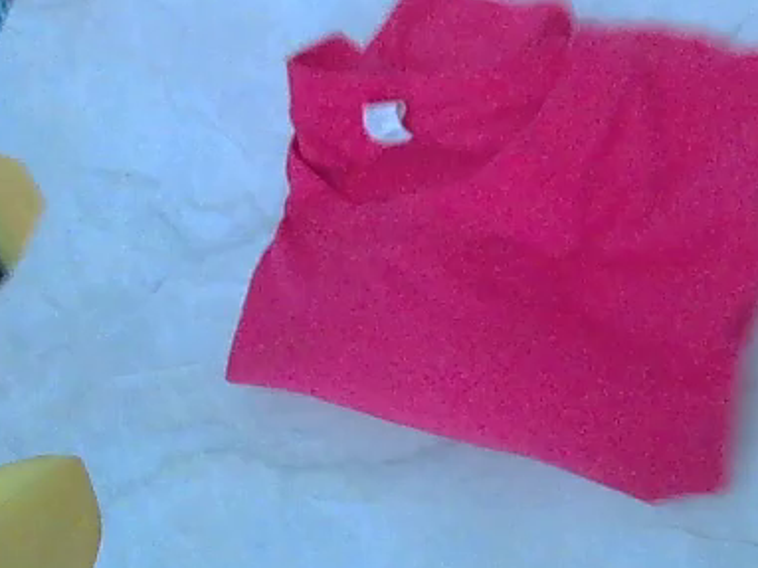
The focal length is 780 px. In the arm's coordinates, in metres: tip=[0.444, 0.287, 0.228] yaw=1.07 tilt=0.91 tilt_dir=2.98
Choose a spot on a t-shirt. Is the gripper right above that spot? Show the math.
T-shirt: pixel (517, 266)
Going straight down, the gripper lands at: (720, 503)
Gap right in the image ≈ -0.058 m
Gap up in the image ≈ 0.086 m
Image right, in the arm's axes = (cos(yaw), sin(yaw)) = (cos(1.07), sin(1.07)) = (0.480, 0.877)
Image up, in the arm's axes = (-sin(yaw), cos(yaw)) = (-0.877, 0.480)
Move = gap right × image right + gap up × image up = -0.058 × (0.480, 0.877) + 0.086 × (-0.877, 0.480) = (-0.103, -0.010) m
Goal = tip + move = (0.444, 0.287) + (-0.103, -0.010) = (0.341, 0.277) m
Distance to move = √((-0.103)² + (-0.010)²) = 0.103 m
Lined up (within 0.02 m)? 0.103 ≥ 0.02, so no
